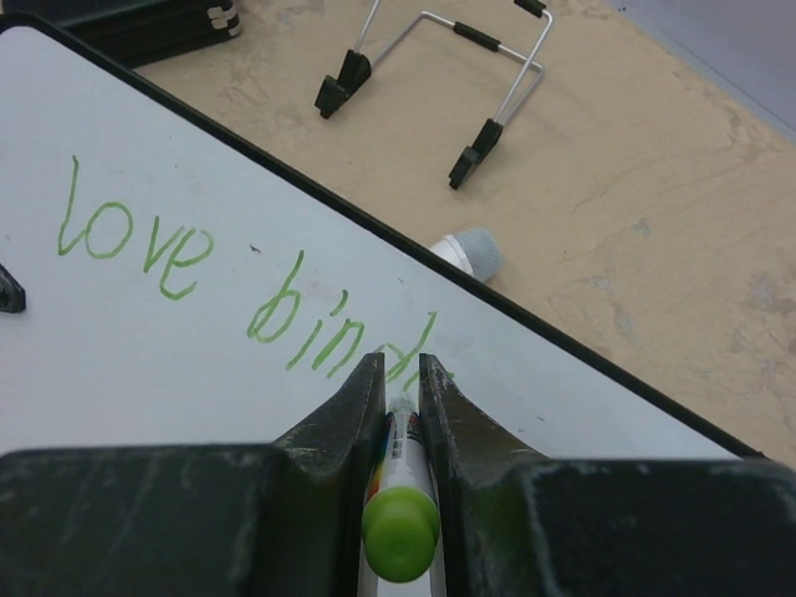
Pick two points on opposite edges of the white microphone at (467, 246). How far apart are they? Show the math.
True size ~ 4.6 cm
Edges: (449, 235), (499, 265)
Apparent size = sqrt((499 - 449)**2 + (265 - 235)**2) = 58 px
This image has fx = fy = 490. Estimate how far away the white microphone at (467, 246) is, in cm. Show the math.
Depth = focal length * true size / apparent size = 490 * 4.6 / 58 = 38.9 cm
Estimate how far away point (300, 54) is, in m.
0.503
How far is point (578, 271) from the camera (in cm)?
41.6
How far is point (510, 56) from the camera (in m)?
0.499
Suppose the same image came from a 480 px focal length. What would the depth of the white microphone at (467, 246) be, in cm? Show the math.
Depth = focal length * true size / apparent size = 480 * 4.6 / 58 = 38.1 cm
